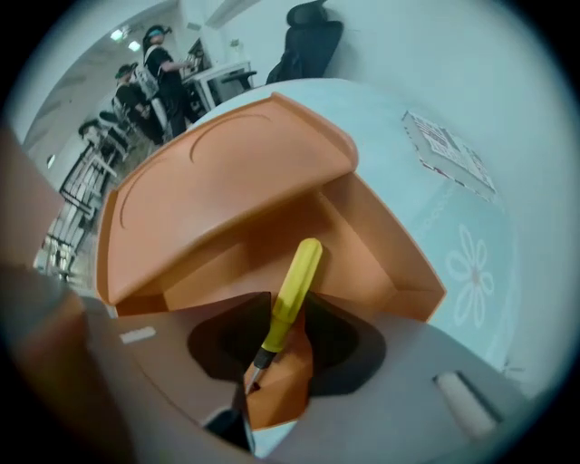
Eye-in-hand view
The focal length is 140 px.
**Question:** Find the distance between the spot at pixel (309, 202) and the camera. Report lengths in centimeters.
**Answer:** 16.4 centimeters.

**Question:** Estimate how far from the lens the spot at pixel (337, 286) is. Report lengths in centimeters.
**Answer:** 13.1 centimeters.

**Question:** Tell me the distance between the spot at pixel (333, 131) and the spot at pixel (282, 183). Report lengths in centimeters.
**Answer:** 5.8 centimeters.

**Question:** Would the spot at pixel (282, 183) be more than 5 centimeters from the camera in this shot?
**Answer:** Yep.

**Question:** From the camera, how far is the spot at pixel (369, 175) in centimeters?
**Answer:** 17.7 centimeters.

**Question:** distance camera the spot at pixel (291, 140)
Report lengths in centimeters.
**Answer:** 10.1 centimeters.

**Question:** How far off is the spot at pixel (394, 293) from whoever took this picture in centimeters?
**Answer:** 12.2 centimeters.

